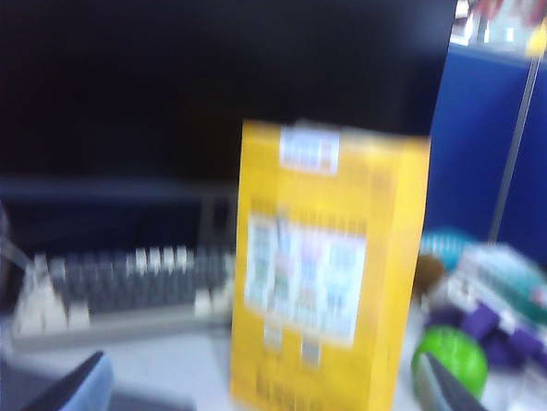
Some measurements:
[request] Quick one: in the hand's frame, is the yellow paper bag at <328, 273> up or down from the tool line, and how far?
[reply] 15.7 cm down
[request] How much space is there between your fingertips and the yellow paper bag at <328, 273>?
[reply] 26.8 cm
